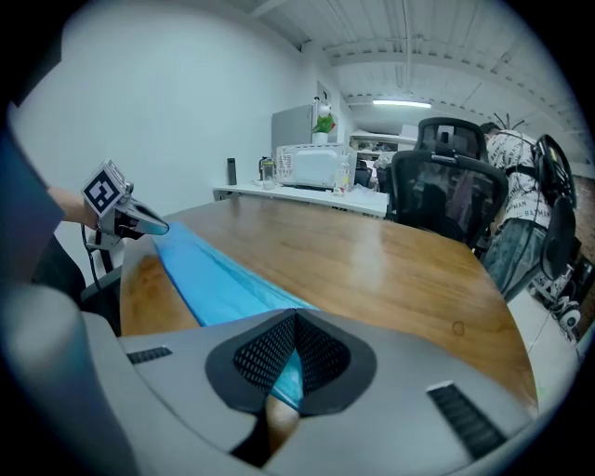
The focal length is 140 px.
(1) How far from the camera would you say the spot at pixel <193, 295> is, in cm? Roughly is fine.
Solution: The spot at pixel <193, 295> sits about 14 centimeters away.
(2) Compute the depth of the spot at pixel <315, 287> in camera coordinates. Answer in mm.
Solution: That's 169 millimeters.
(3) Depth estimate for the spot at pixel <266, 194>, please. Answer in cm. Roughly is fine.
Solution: That's 70 centimeters.
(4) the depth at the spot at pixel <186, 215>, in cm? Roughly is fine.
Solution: 45 centimeters.
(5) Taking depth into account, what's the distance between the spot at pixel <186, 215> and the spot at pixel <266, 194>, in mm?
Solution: Looks like 385 millimeters.
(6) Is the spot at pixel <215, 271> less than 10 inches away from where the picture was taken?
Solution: Yes
